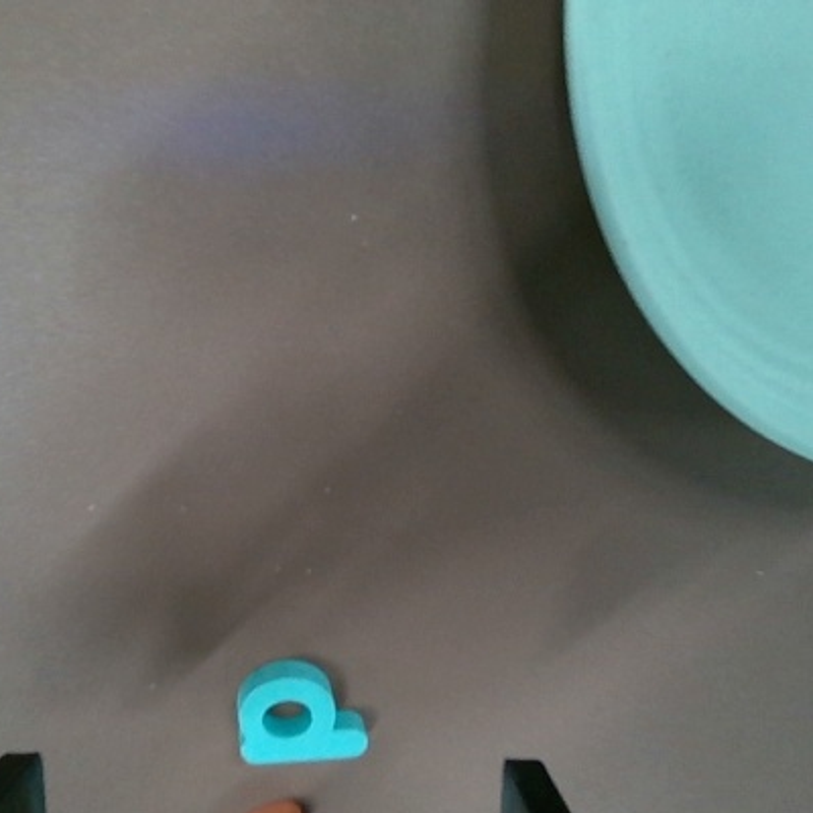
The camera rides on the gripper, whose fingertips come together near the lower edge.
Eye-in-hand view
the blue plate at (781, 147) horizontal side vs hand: Right.
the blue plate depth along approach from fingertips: 0.015 metres.
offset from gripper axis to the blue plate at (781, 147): Right 0.106 metres / up 0.132 metres.
